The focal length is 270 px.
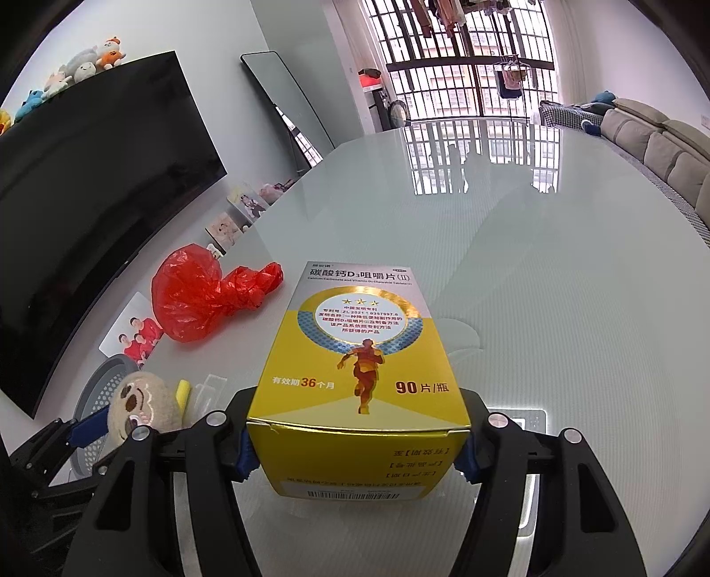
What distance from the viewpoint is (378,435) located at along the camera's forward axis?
70 mm

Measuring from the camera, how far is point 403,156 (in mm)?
546

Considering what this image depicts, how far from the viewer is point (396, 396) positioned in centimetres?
8.3

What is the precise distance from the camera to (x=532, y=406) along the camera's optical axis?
0.477 feet

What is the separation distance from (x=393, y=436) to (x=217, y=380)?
0.731 ft

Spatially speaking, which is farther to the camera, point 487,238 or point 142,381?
point 487,238

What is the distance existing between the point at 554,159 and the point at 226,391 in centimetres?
68.0

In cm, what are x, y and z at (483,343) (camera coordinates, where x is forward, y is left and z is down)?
(19.2, -9.6, 3.1)

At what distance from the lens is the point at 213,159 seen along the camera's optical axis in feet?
3.600

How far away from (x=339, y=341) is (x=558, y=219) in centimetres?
33.2

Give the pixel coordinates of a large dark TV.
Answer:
[88,186]

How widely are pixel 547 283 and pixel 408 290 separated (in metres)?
0.167

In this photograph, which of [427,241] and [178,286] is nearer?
[178,286]

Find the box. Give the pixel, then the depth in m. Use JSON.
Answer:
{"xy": [362, 370], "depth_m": 0.092}

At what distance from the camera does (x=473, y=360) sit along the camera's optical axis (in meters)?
0.184

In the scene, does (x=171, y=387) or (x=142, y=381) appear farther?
(x=171, y=387)

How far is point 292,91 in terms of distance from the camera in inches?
59.84

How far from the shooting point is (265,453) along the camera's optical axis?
0.247ft

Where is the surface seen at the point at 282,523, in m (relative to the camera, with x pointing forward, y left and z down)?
(0.132, 0.049, 0.147)
